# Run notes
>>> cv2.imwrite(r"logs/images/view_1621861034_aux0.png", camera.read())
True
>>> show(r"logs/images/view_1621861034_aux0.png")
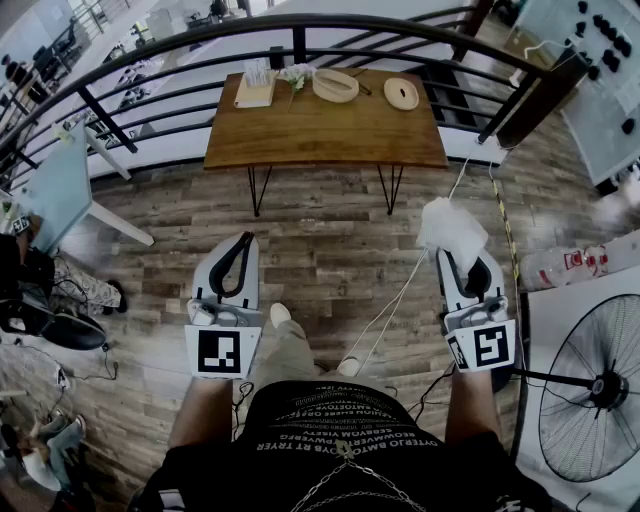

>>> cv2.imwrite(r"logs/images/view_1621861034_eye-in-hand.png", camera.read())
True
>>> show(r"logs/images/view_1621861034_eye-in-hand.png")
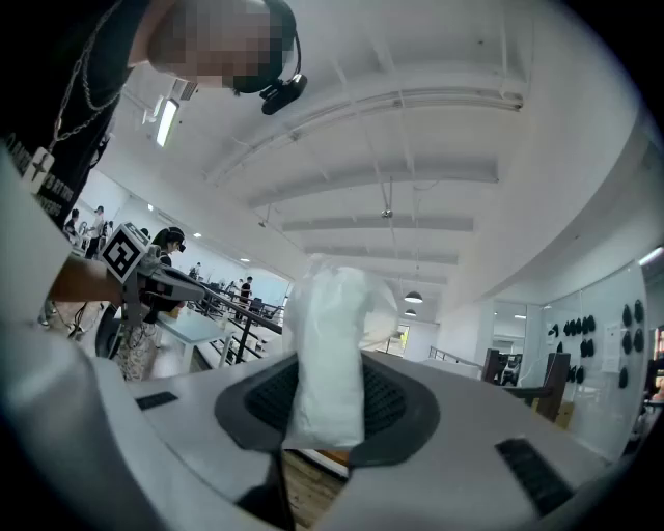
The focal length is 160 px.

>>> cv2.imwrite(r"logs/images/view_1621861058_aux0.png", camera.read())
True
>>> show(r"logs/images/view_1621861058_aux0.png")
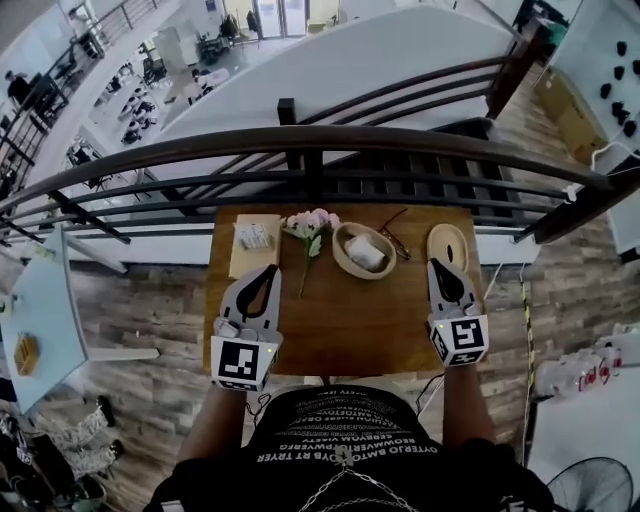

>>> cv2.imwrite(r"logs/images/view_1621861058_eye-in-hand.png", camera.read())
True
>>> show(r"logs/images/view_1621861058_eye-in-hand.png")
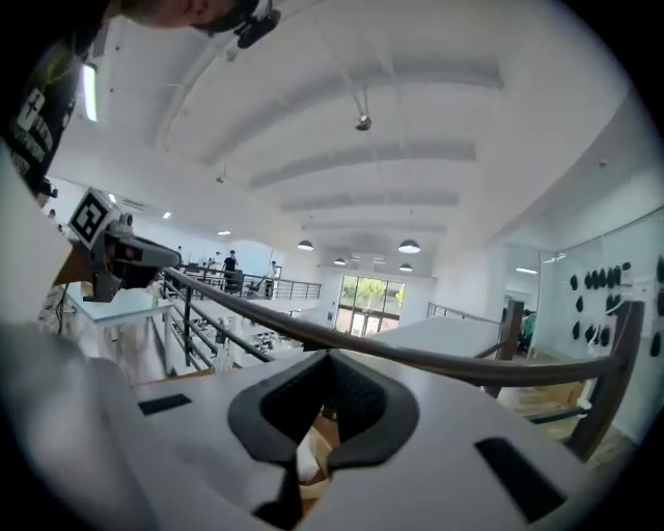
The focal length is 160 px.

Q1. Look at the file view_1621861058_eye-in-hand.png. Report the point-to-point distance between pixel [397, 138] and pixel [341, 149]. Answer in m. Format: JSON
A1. {"answer_m": 1.09}

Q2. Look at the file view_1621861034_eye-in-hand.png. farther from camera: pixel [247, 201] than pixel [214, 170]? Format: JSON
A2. {"answer": true}

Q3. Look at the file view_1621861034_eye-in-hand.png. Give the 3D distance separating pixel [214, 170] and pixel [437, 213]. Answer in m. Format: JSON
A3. {"answer_m": 5.03}

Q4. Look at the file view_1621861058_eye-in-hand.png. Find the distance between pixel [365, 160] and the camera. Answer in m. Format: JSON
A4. {"answer_m": 2.73}

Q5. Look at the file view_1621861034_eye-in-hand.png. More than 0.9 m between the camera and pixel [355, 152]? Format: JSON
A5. {"answer": true}

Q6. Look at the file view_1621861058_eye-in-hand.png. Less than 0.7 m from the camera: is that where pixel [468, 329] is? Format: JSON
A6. {"answer": false}

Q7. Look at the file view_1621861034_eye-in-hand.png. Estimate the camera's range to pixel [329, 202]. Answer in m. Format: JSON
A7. {"answer_m": 3.55}

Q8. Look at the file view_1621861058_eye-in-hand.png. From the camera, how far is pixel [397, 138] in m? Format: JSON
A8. {"answer_m": 2.14}

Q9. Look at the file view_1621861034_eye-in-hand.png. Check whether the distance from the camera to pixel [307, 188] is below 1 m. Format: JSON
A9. {"answer": false}

